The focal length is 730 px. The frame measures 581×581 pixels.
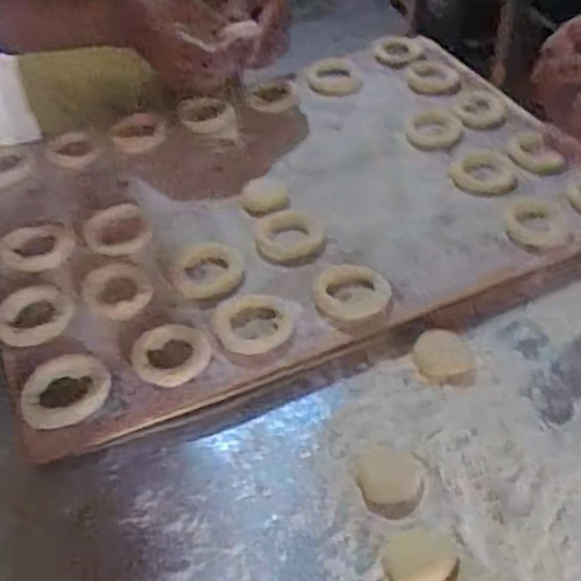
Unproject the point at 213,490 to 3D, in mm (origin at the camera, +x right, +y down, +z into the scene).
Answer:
(-55, 142, 520)

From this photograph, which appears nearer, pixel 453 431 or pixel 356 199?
pixel 453 431

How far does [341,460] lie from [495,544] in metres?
0.12

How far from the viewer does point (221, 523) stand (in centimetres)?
50.2

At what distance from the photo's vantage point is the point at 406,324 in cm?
61.5

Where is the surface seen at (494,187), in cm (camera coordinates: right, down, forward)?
(20.3, -10.3, 72.5)

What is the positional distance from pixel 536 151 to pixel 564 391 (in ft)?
0.98

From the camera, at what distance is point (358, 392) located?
57.5cm

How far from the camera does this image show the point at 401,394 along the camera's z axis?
0.57 m

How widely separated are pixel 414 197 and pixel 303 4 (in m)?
1.43

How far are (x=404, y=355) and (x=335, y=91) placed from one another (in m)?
0.41

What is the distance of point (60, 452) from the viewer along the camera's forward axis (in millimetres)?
537

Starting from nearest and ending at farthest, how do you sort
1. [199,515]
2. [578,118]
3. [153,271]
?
[199,515], [578,118], [153,271]

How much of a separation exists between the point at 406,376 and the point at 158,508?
21.6 cm

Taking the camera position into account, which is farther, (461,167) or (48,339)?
(461,167)

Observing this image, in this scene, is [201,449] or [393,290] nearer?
[201,449]

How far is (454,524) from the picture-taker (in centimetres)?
48.2

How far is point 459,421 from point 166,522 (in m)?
0.23

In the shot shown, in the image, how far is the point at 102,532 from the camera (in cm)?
49.5

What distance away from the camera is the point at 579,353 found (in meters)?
0.60

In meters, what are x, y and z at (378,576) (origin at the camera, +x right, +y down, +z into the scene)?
(0.056, 0.181, 0.466)

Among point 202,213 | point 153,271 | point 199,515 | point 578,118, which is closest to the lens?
point 199,515

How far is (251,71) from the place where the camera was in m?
0.84
